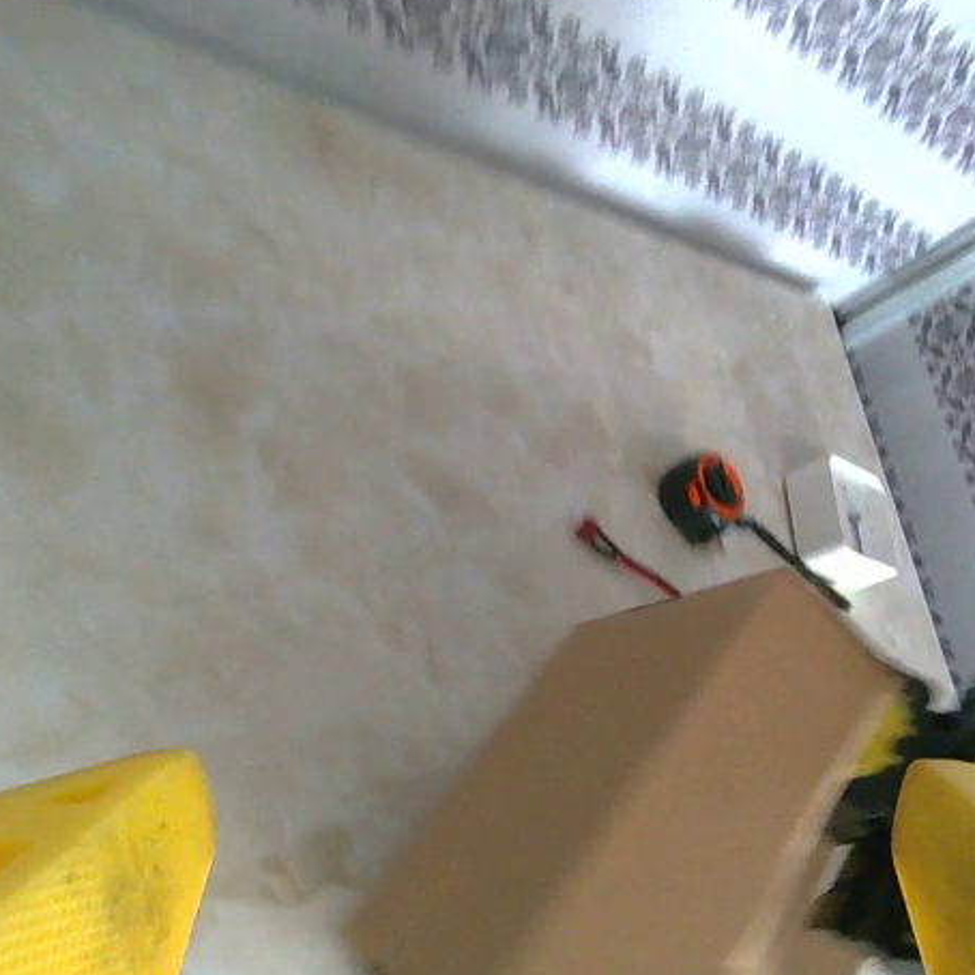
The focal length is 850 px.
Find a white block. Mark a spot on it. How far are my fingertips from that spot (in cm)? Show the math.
Where the fingertips would meet: at (555, 798), depth: about 9.4 cm
White block: at (836, 499), depth: about 64.0 cm
Ahead = object depth - fingertip depth = 64.0 - 9.4 = 54.6 cm
Right of the fingertips: about 21.8 cm
Down from the fingertips: about -2.7 cm
Straight-line distance = sqrt(ahead^2 + right^2 + down^2) = sqrt(54.6^2 + 21.8^2 + (-2.7)^2) = 58.9 cm
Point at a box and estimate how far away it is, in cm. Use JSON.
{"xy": [621, 849], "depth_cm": 20.8}
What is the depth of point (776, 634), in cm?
23.5
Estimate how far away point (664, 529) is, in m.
0.564
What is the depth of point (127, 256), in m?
0.396
